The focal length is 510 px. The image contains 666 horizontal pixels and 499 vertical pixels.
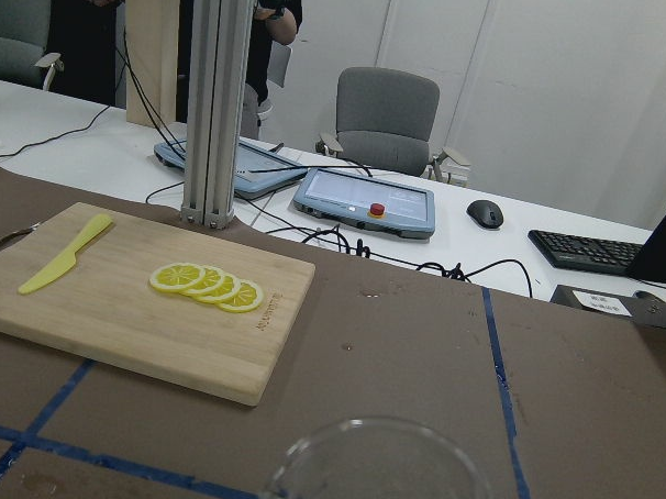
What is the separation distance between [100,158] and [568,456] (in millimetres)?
1028

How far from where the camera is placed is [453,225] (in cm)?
112.4

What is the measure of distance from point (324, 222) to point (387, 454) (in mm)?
687

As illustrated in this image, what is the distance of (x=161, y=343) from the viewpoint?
475mm

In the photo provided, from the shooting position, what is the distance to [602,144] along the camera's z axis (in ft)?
7.974

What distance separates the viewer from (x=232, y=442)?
1.369 ft

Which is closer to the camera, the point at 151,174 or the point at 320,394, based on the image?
the point at 320,394

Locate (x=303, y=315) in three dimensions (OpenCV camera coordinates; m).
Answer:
(-0.033, 0.076, 0.581)

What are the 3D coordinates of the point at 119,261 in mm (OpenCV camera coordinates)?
(-243, 13, 576)

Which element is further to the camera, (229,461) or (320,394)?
(320,394)

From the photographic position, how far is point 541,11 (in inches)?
87.11

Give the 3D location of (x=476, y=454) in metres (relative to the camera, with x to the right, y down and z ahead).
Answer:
(0.128, 0.183, 0.455)

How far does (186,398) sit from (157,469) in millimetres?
73

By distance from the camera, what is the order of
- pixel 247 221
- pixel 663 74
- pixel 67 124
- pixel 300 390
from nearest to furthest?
pixel 300 390, pixel 247 221, pixel 67 124, pixel 663 74

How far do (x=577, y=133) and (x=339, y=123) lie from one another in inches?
47.32

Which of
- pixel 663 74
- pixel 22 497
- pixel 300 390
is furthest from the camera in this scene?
pixel 663 74

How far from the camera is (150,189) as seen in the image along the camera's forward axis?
1007mm

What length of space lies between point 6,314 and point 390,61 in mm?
2211

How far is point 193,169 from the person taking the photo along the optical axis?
26.12 inches

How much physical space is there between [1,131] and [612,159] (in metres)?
2.478

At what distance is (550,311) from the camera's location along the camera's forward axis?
2.272 feet

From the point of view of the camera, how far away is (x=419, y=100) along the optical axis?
2.062 m

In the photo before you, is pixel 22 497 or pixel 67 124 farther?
pixel 67 124
